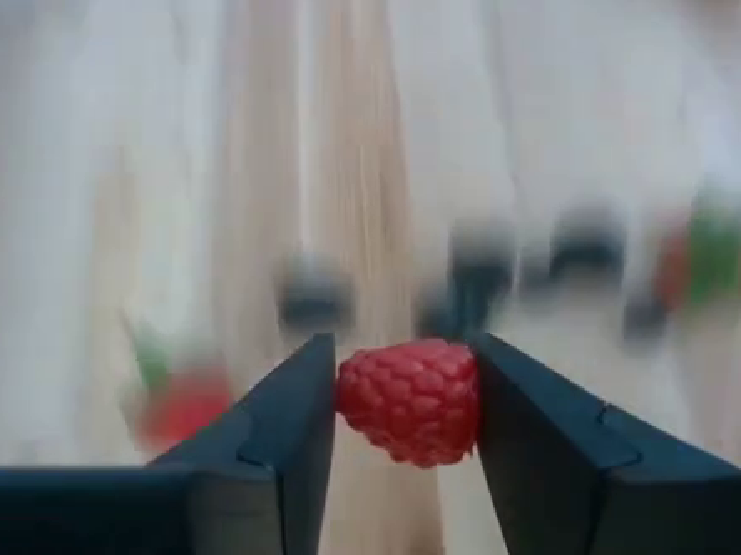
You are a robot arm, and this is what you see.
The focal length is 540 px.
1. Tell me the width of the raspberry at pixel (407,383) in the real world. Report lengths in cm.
2.4
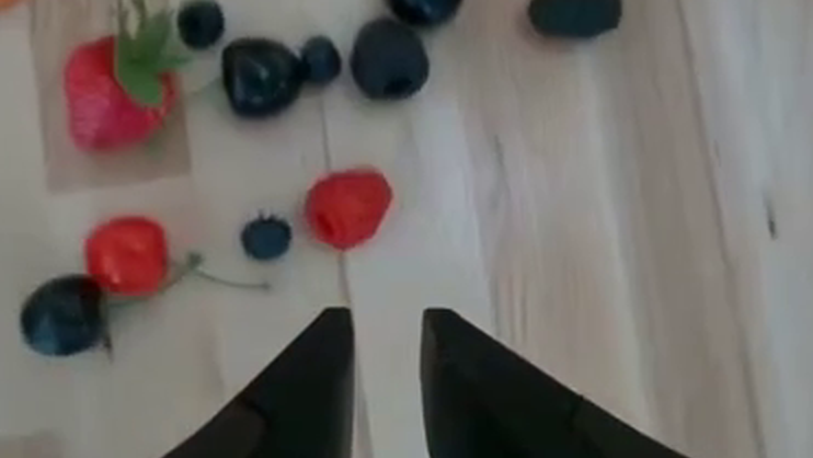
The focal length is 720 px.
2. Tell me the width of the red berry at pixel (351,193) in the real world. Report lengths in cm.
2.4
